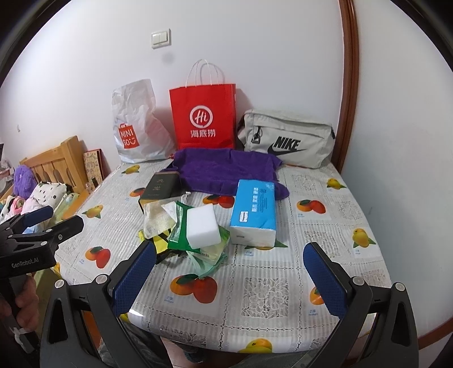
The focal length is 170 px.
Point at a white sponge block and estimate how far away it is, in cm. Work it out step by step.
Position in the image: (203, 233)
Edges: (186, 230), (216, 223)
Size in pixels = √((216 - 186)² + (230 - 223)²) = 31 px
True size ≈ 5.0 cm
Depth = focal length × true size / size in pixels = 170 × 5.0 / 31 = 27.4 cm
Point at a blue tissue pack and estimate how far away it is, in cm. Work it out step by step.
Position in the image: (252, 225)
Edges: (232, 211), (275, 214)
Size in pixels = √((275 - 232)² + (214 - 211)²) = 43 px
True size ≈ 8.4 cm
Depth = focal length × true size / size in pixels = 170 × 8.4 / 43 = 33.2 cm
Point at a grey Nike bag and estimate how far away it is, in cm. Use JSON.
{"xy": [301, 142], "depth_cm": 56.2}
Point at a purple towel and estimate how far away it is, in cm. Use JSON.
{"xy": [208, 170], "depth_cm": 57.3}
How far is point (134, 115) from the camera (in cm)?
50.9
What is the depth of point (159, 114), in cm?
69.5
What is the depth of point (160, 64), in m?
0.556
